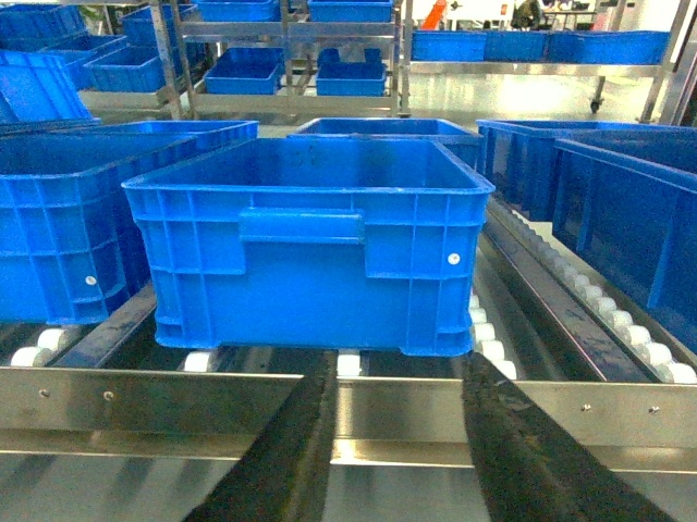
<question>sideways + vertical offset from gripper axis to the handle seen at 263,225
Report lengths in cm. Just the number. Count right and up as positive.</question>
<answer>(-8.9, -7.7)</answer>
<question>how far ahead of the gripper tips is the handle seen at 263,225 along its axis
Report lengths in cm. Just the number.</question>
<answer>25.0</answer>
